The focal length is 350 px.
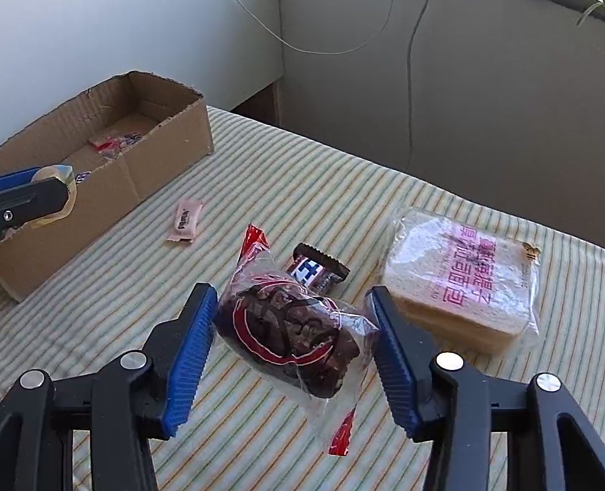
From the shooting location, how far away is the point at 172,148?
0.295 metres

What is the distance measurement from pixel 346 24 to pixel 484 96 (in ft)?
0.921

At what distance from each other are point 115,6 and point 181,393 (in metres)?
0.482

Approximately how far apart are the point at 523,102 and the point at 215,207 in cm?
51.5

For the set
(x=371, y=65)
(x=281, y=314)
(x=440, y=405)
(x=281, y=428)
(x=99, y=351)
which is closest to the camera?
(x=440, y=405)

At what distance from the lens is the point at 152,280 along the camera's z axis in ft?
0.818

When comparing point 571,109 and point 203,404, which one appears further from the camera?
point 571,109

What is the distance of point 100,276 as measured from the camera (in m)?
0.249

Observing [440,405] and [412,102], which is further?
[412,102]

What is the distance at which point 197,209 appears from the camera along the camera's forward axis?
0.957 ft

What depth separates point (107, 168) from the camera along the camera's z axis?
0.243m

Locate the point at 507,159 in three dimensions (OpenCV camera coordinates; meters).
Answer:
(0.374, -0.145, 0.551)

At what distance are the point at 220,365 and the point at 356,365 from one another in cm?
13.6

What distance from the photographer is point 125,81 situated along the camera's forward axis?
1.195 ft

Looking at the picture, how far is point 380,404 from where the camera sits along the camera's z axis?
0.194 metres

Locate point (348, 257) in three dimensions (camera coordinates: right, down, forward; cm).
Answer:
(3.4, 0.9, 26.2)

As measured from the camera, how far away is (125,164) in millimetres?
258

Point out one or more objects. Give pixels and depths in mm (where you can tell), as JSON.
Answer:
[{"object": "clear-wrapped dark cake packet", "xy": [291, 341]}, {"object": "small pink candy", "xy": [185, 223], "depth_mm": 280}, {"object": "bagged bread loaf", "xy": [463, 295], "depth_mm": 188}]
